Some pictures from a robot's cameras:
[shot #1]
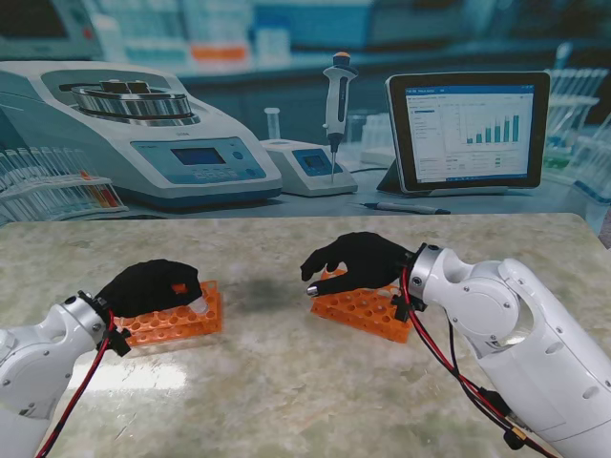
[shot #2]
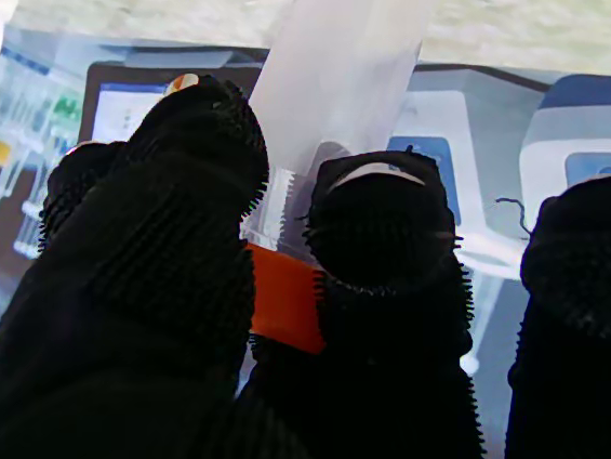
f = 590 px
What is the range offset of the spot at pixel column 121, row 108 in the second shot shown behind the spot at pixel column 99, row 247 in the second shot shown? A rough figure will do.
923 mm
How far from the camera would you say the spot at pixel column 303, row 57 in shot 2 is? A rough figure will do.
119 mm
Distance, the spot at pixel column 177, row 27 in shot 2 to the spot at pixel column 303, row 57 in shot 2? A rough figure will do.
619 mm
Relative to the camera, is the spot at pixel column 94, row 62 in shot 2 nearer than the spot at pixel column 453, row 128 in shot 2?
no
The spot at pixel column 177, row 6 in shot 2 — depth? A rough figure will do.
609 mm
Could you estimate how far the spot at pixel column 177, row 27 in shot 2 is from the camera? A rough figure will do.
684 mm
